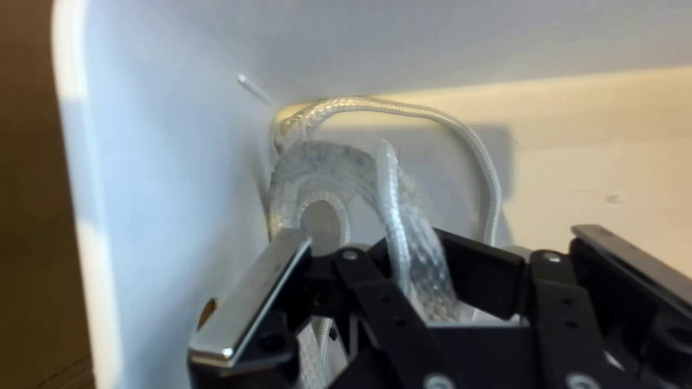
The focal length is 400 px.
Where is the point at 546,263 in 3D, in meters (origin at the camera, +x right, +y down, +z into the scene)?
(0.059, 0.020, 0.116)

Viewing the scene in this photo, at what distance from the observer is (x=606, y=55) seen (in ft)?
0.69

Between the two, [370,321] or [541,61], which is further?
[541,61]

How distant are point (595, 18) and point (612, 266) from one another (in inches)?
4.73

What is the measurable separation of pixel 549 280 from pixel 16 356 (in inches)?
6.87

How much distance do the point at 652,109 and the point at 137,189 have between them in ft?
0.87

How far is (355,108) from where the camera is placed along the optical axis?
23.1 centimetres

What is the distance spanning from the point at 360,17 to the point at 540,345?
0.12 meters

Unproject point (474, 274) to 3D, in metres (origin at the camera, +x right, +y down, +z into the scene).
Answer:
(0.044, 0.027, 0.136)

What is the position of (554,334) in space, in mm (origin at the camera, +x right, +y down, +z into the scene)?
(43, 29, 82)

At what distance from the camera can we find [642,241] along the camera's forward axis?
0.751ft

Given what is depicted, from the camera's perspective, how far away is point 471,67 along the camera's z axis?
0.21m

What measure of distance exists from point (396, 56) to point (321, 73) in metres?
0.04

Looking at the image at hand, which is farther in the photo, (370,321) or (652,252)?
(652,252)

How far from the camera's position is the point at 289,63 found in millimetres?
177

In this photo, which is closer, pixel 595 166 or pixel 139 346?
pixel 139 346

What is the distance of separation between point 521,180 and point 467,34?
96mm

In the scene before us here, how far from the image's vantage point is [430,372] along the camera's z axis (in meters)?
0.07

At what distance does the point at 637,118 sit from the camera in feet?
0.75

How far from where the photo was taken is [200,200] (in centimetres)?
13.1

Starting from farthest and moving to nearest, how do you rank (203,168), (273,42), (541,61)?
(541,61) → (273,42) → (203,168)

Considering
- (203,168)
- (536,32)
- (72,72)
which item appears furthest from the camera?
(536,32)

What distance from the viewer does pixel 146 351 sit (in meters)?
0.10
